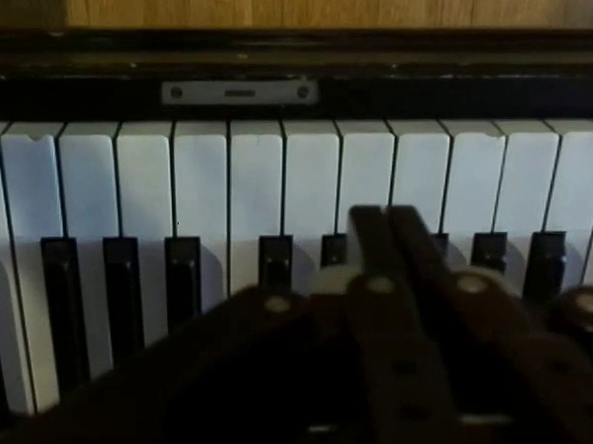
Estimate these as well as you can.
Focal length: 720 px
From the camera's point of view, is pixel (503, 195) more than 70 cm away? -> no
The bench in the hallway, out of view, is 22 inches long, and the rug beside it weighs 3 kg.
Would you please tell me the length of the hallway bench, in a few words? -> 22 inches
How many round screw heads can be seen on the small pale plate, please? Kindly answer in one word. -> Two
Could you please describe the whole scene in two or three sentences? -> A piano-style keyboard with white and black keys runs across the photo, with a dark strip and a wooden surface beyond it. A small pale plate is fixed to the dark strip. Blurry dark gripper parts cover much of the lower part of the view.
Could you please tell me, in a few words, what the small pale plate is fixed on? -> The dark strip beside the keys
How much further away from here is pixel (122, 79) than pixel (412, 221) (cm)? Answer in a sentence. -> The extra depth of pixel (122, 79) over pixel (412, 221) is 14 cm.
